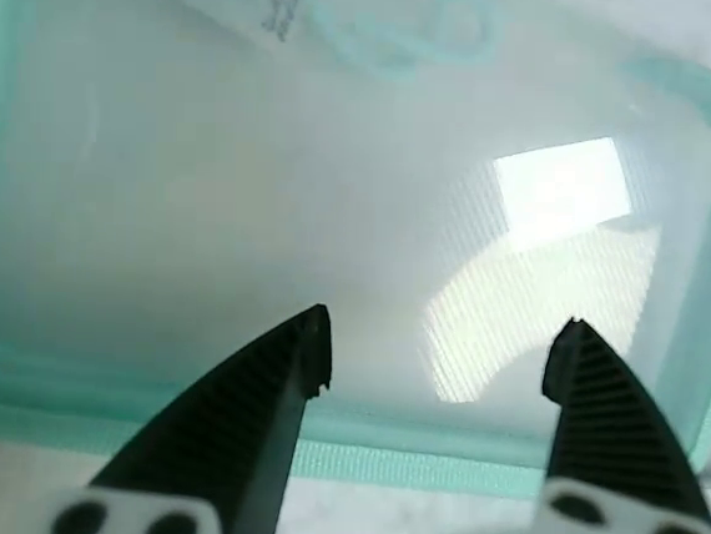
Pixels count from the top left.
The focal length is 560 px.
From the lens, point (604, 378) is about 105 mm away.
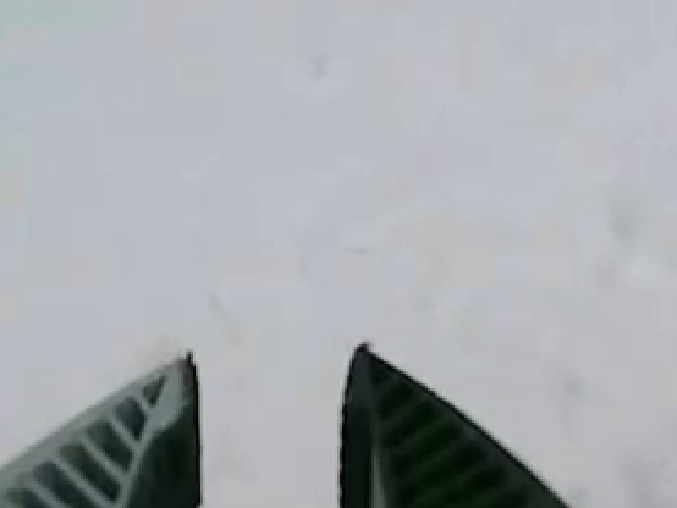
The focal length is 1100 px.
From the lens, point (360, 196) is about 245 mm away.
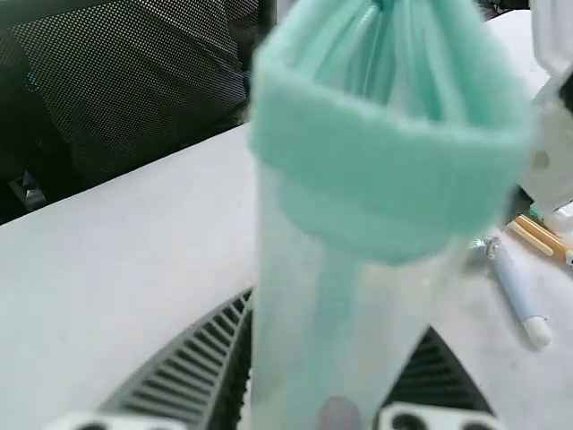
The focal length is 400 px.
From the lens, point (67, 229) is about 388 mm away.
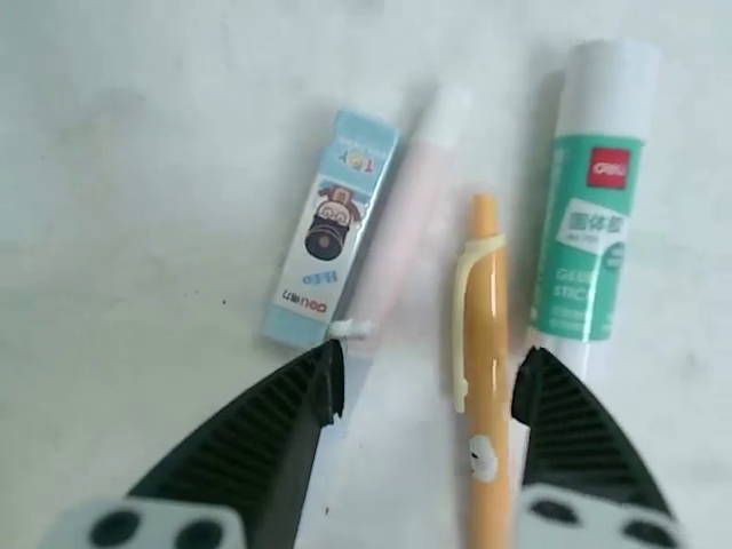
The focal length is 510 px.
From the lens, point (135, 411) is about 153 mm away.
